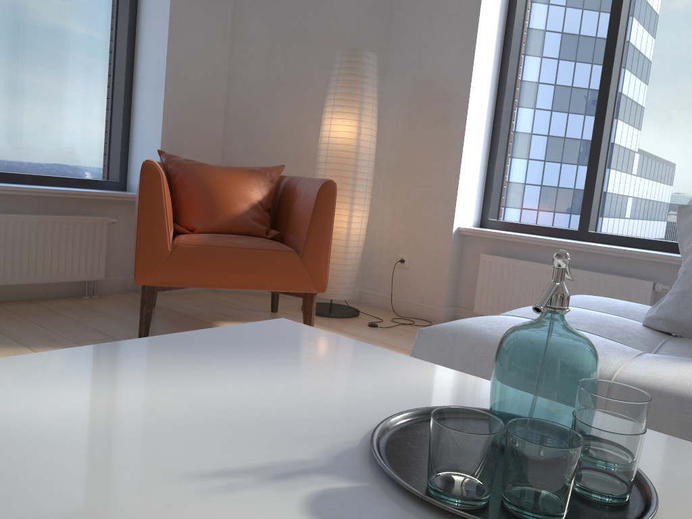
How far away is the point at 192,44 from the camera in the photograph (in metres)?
3.58

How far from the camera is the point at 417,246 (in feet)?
12.3

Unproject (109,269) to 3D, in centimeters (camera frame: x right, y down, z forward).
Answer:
(-140, 6, 355)

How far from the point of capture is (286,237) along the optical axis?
3034 mm

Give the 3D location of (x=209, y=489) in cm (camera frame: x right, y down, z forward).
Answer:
(-14, 23, 60)

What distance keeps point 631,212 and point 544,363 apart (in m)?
3.05

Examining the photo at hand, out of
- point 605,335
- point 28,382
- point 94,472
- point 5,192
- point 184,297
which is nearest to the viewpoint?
point 94,472

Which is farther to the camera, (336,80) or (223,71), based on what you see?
(223,71)

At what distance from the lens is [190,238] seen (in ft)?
8.92

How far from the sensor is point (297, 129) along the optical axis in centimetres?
389

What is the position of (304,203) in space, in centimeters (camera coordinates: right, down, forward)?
(-20, -27, 286)

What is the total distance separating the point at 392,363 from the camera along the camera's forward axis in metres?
1.11

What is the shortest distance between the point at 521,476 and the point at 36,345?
2.33 m

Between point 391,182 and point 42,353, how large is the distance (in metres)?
3.08

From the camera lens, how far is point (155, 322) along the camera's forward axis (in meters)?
2.99

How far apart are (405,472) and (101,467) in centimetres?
33

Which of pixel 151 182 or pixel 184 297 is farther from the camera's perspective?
pixel 184 297

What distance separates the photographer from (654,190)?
3.33 metres

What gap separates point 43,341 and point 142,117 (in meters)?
1.65

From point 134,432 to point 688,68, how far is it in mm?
3474

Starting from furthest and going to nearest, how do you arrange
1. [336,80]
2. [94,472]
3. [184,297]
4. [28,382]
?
[184,297], [336,80], [28,382], [94,472]

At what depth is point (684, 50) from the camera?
127 inches
